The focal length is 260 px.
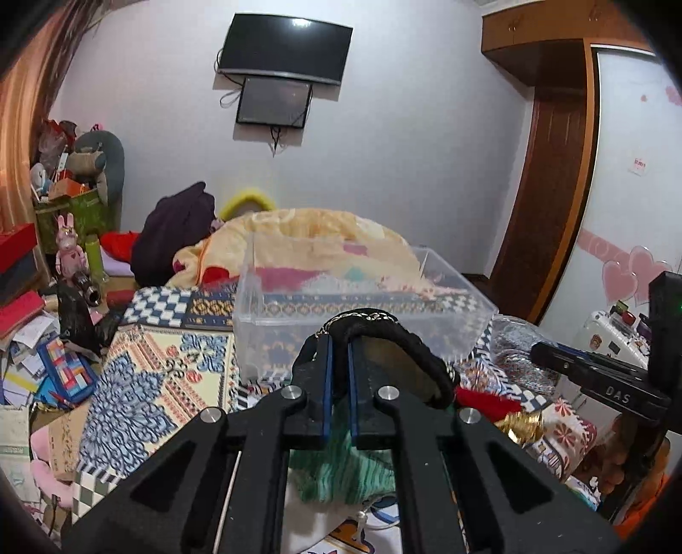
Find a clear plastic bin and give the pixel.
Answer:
[273, 315]

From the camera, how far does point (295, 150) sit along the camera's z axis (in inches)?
55.83

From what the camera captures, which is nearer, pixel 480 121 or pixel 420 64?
pixel 420 64

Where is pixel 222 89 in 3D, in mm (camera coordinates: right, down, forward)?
(-685, -1073, 1119)

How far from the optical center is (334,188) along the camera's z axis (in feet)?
5.234

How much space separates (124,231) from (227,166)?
2.809ft

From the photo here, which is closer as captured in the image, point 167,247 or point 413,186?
point 167,247

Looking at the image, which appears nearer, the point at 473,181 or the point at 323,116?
the point at 323,116

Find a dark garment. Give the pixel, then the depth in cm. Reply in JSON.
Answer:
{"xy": [175, 230], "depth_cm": 69.4}

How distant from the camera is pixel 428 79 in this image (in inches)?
53.55

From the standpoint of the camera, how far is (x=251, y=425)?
6.1 centimetres

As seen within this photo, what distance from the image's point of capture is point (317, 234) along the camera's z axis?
83.4 centimetres

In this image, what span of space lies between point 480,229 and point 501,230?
0.265m

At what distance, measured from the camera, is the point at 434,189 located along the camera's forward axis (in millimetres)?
1774

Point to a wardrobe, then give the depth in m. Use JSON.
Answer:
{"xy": [554, 171], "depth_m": 1.473}

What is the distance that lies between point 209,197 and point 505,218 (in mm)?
2356

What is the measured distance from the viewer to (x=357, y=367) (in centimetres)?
9.2

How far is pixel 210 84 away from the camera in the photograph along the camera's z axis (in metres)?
1.076

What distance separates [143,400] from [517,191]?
2.647m

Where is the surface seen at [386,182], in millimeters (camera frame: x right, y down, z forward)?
(302, -622, 1662)

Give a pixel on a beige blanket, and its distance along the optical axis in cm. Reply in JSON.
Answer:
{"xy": [324, 230], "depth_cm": 85.0}
